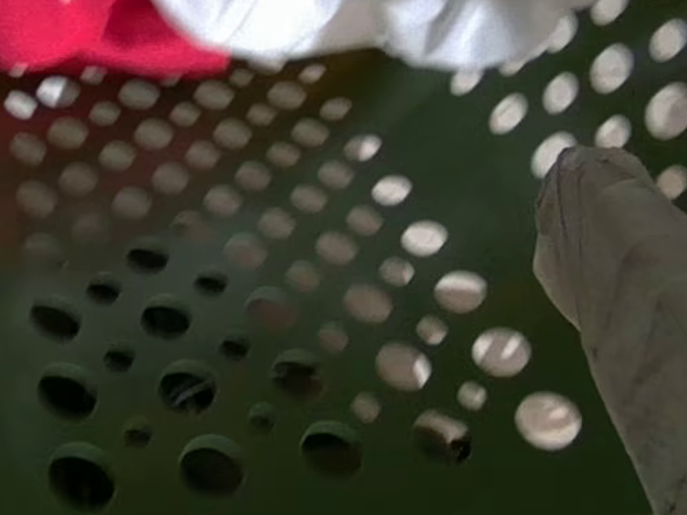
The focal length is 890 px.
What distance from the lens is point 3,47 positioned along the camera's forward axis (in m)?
0.33

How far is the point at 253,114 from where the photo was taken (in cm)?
34.7

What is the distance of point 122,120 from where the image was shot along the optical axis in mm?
333

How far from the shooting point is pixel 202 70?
35.7 cm

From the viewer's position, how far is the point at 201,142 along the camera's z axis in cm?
33.3
